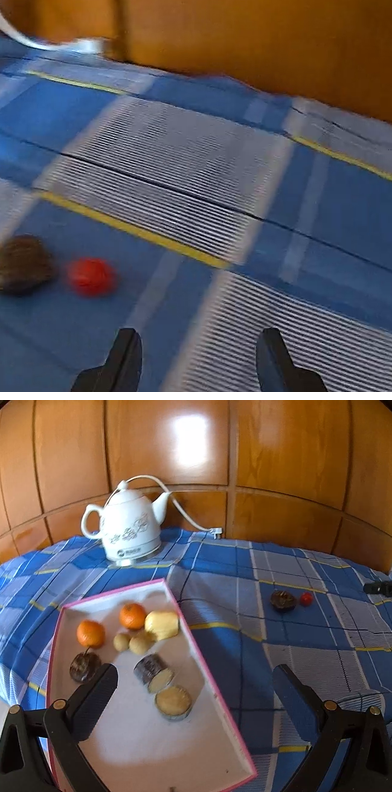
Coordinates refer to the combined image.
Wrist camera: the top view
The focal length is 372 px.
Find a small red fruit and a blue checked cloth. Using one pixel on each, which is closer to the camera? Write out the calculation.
Small red fruit: pixel (92, 278), depth: about 22.6 cm
Blue checked cloth: pixel (327, 240), depth: about 26.8 cm
Compare the depths: 22.6 < 26.8
Closer: small red fruit
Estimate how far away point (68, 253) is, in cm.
25.7
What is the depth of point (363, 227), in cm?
27.6
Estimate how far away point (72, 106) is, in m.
0.363
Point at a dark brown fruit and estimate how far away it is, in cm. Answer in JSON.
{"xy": [20, 265], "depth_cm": 22.4}
